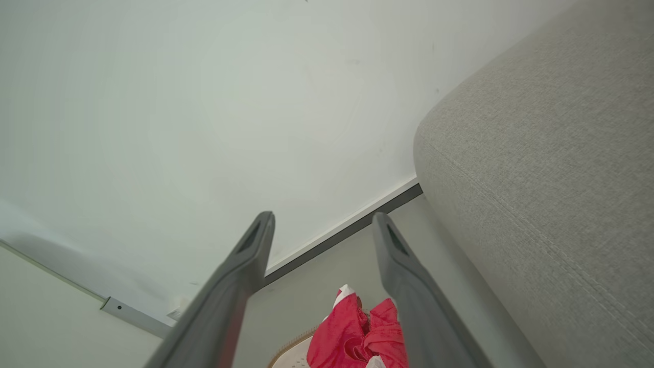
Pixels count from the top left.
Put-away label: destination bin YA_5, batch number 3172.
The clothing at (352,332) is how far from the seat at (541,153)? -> approx. 38.1 cm
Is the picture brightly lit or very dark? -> The picture is fairly bright, with soft, even light on the pale wall.
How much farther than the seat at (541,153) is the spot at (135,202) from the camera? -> approx. 52.6 cm
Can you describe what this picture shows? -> A two-fingered gripper points toward a crumpled red and white cloth on a pale round-edged surface, with a white wall behind and a grey upholstered piece of furniture on the right.
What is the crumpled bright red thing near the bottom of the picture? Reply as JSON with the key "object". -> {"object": "cloth"}
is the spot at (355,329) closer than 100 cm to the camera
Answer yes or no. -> yes
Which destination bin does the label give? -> The label gives destination bin YA_5.
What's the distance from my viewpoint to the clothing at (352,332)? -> approx. 43.5 cm
